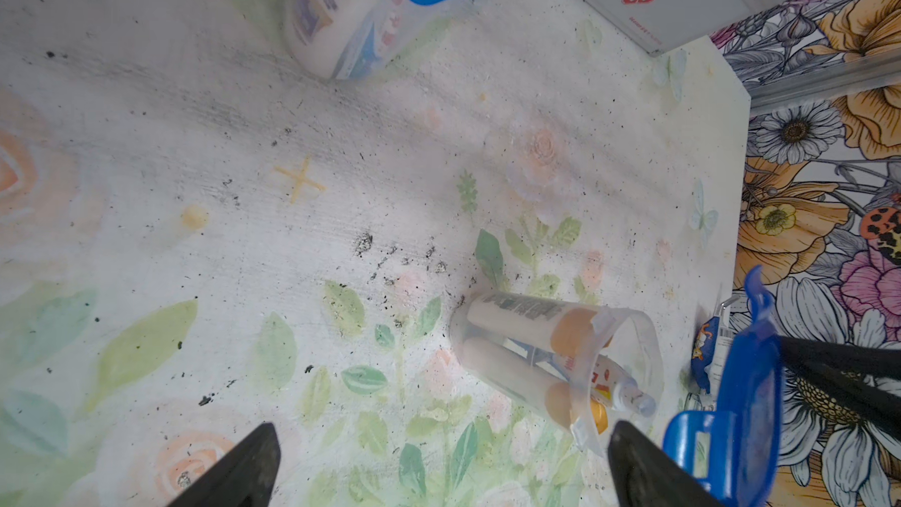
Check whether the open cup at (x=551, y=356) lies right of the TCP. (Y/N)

Y

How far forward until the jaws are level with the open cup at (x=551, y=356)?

10.2 cm

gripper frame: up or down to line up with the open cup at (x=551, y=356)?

down

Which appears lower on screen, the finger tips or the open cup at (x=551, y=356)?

the finger tips

